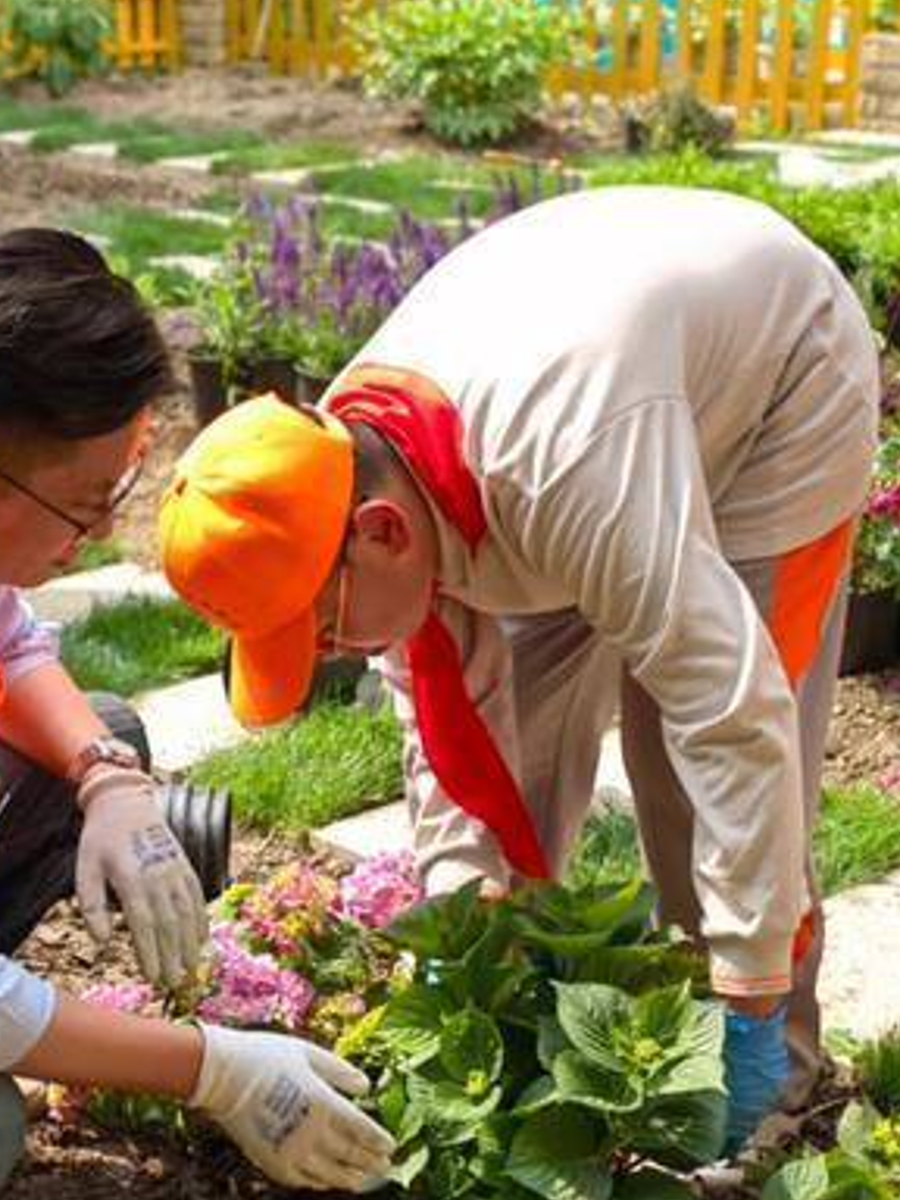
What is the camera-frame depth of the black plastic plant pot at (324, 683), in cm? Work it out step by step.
Edges: (219, 664), (365, 677)
True size parallel to the image plane ≈ 27.7 cm
Apparent size = sqrt((365 - 219)^2 + (677 - 664)^2) = 147 px
Focal length ≈ 2270 px
Distance from the camera = focal length * true size / apparent size = 2270 * 27.7 / 147 = 427.7 cm
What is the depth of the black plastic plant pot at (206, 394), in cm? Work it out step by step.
Edges: (195, 352), (206, 425)
True size parallel to the image plane ≈ 19.4 cm
Apparent size = sqrt((206 - 195)^2 + (425 - 352)^2) = 74 px
Distance from the camera = focal length * true size / apparent size = 2270 * 19.4 / 74 = 595.1 cm
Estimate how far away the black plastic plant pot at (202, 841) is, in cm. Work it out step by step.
Edges: (206, 787), (206, 900)
True size parallel to the image plane ≈ 15.0 cm
Apparent size = 900 - 787 = 113 px
Distance from the camera = focal length * true size / apparent size = 2270 * 15.0 / 113 = 301.3 cm
